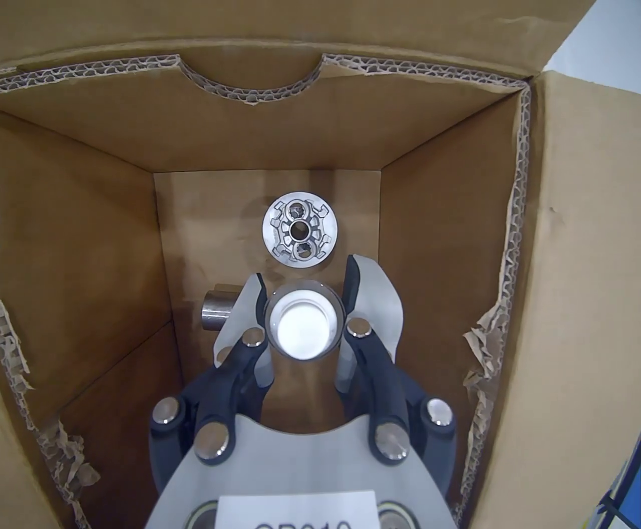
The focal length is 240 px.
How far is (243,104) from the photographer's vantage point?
0.109m

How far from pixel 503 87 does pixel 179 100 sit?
0.467ft

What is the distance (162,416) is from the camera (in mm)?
69

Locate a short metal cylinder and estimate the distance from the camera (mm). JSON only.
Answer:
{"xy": [215, 311], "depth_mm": 226}

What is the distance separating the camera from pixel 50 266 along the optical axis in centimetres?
11.5

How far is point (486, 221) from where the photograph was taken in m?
0.118

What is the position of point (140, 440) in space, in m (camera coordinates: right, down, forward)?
(-0.130, 0.129, 0.178)

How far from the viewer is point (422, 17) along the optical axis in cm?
6.7

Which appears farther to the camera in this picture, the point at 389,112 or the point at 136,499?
the point at 136,499

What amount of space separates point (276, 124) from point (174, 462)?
150mm

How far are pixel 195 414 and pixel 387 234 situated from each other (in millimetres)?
207

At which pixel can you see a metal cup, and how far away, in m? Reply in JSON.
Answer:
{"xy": [302, 325], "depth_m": 0.102}

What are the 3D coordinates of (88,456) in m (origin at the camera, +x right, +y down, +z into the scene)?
(-0.126, 0.105, 0.128)

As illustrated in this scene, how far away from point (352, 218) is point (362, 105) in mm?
136

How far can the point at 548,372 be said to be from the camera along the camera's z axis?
0.114 meters

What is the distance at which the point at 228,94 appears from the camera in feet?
0.336

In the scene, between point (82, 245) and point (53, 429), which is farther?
point (82, 245)

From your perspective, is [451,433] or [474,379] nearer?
[451,433]

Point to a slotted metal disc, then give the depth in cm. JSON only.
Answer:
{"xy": [300, 233], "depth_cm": 19.8}

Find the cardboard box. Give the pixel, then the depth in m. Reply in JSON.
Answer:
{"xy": [575, 251], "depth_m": 0.104}

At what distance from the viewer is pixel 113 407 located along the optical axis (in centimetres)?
15.3
